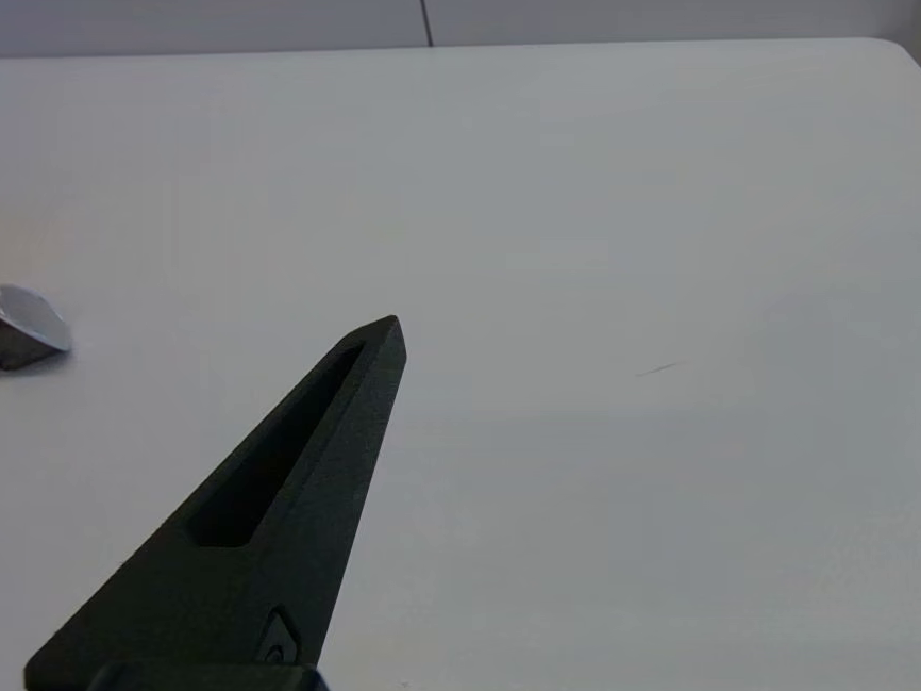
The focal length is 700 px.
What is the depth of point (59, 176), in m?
0.496
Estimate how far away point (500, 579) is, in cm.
27.2
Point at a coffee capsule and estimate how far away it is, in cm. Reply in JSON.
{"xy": [16, 328], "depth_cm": 33.9}
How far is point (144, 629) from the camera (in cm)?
7.1
